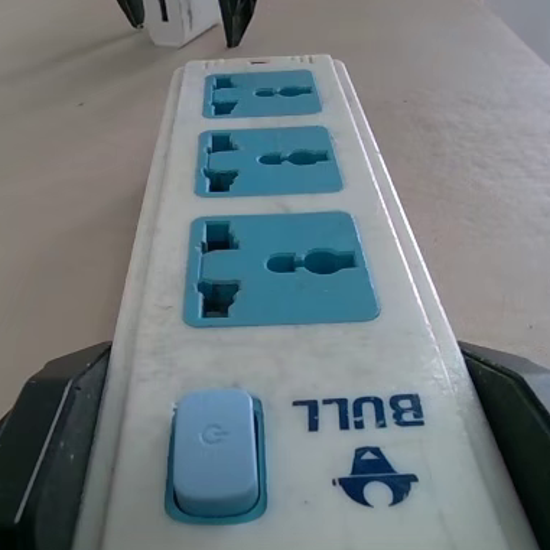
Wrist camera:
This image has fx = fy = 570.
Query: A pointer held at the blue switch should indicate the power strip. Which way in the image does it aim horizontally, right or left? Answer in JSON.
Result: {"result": "right"}
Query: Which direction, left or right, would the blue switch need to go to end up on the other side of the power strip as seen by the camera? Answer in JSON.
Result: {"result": "right"}
